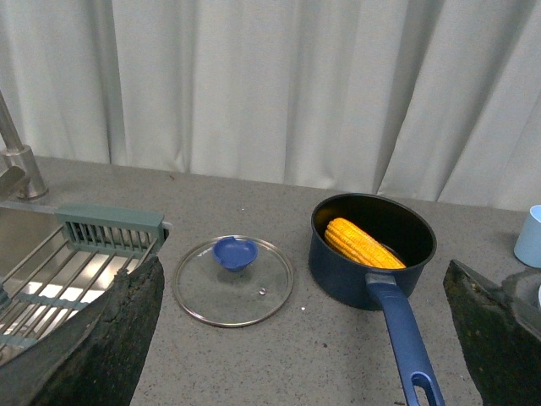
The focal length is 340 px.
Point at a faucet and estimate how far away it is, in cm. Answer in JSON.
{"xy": [23, 178], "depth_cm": 58.1}
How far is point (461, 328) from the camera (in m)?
0.09
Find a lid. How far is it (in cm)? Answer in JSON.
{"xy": [237, 296], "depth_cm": 45.6}
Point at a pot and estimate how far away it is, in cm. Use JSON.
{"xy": [367, 288], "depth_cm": 38.9}
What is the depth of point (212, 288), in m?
0.47
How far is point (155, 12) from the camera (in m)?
0.56
